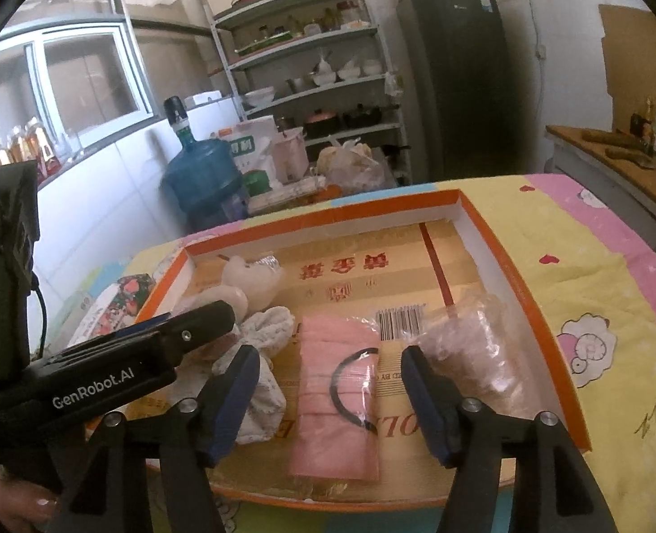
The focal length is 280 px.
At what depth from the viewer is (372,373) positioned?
0.438ft

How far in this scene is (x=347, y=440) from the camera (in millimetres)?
106

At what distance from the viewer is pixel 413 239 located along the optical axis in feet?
0.76

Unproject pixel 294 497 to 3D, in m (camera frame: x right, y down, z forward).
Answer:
(-0.018, 0.114, 0.101)

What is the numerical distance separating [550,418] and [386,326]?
120 millimetres

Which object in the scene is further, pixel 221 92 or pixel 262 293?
pixel 221 92

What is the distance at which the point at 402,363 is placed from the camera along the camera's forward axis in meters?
0.11

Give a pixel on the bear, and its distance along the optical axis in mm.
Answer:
(249, 281), 181 mm

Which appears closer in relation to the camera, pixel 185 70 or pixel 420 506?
pixel 420 506

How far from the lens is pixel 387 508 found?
0.225 ft

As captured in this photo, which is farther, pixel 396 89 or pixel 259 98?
pixel 259 98

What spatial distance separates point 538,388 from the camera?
0.10 m

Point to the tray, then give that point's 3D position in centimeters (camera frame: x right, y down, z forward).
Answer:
[531,312], at (10.9, 2.3, 11.7)

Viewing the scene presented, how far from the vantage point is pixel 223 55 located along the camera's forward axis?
1262 millimetres

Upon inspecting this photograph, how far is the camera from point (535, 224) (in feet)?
0.68

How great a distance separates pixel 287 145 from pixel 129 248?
2.755 feet

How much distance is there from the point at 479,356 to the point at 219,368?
132 mm

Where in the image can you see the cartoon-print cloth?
(608, 285)

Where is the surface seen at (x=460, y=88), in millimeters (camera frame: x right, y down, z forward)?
(753, -1038, 1218)

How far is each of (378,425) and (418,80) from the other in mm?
1922
